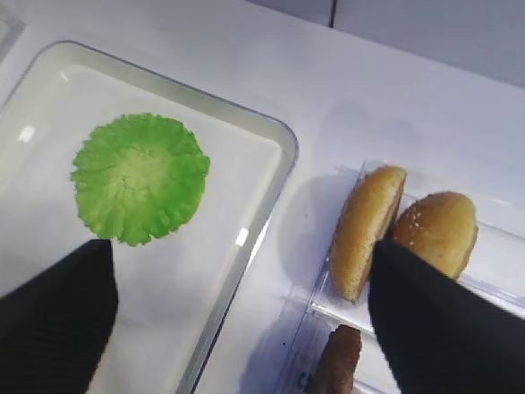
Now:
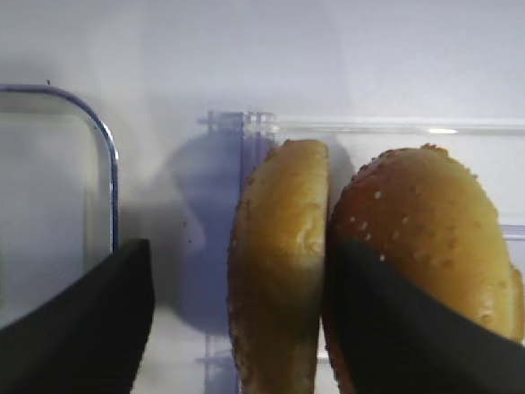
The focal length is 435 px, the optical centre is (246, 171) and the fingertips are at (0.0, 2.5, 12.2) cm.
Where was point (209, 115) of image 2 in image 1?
[341, 166]
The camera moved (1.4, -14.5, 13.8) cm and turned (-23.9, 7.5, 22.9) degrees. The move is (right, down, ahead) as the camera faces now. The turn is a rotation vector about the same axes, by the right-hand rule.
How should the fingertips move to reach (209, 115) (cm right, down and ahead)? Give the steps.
In image 1: (341, 166)
Lens distortion: small
With the camera's turn undone = (341, 166) rotated by (23.9, -7.5, -22.9) degrees = (242, -51)
Disparity in y = -51 - 115 = -166 px
Pixels from centre = -51 - 171 = -222 px
Depth = (focal length * move down - pixels from centre * move ahead) / disparity = (435 * (-14.5) - (-222) * 13.8) / (-166) = (-6307.5 - (-3063.6)) / (-166) = -3243.9 / (-166) = 19.5 cm
Right of the camera = (x - centre x) * depth / focal length = (209 - 246) * 19.5 / 435 = -1.7 cm
Down from the camera = (y - centre y) * depth / focal length = (115 - 171) * 19.5 / 435 = -2.5 cm
Offset = (right, down, depth) - fingertips = (-1.7, -2.5, 19.5) - (0.0, 2.5, 12.2) = (-1.7, -5.0, 7.3) cm
If I closed now, would that point be between the fingertips? no
